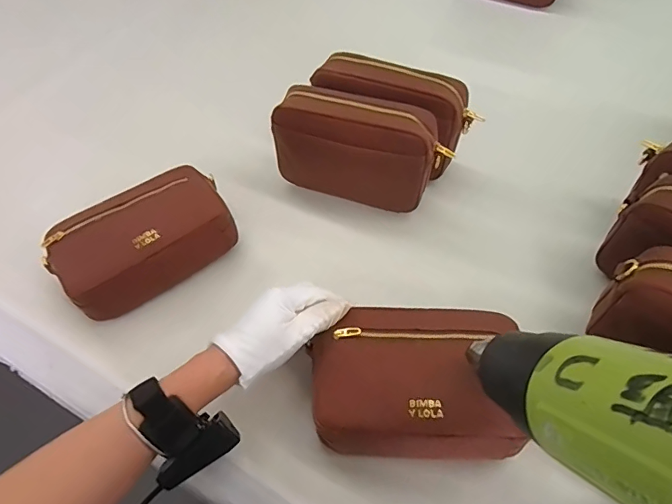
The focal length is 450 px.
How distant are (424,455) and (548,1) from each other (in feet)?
2.573

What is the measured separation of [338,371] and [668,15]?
0.764 metres

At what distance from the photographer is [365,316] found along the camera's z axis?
435 millimetres

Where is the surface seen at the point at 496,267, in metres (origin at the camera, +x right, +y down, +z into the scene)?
(0.184, 0.018, 0.522)

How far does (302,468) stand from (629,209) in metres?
0.397

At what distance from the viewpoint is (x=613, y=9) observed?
0.747 meters

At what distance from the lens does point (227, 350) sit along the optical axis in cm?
38.6

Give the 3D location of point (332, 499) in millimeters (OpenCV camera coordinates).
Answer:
(-3, 224, 411)

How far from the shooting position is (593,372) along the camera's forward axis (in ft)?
0.684

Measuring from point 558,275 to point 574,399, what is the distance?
0.325 metres

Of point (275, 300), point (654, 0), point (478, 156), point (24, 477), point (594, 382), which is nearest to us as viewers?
point (594, 382)

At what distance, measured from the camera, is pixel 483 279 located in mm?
517

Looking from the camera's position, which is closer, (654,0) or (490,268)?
(490,268)

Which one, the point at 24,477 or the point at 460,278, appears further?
the point at 460,278

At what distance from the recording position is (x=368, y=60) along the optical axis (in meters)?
0.562

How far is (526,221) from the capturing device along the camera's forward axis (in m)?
0.548

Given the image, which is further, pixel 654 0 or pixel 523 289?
pixel 654 0

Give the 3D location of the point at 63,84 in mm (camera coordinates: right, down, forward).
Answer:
(-454, -279, 755)

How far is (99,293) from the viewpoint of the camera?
0.467 meters

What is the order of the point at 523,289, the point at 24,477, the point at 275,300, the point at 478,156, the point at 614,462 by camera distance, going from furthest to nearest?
the point at 478,156 > the point at 523,289 > the point at 275,300 > the point at 24,477 > the point at 614,462

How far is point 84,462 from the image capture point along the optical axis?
32.8 cm

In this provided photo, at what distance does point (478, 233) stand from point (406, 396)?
9.81 inches

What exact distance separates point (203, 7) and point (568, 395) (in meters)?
0.998
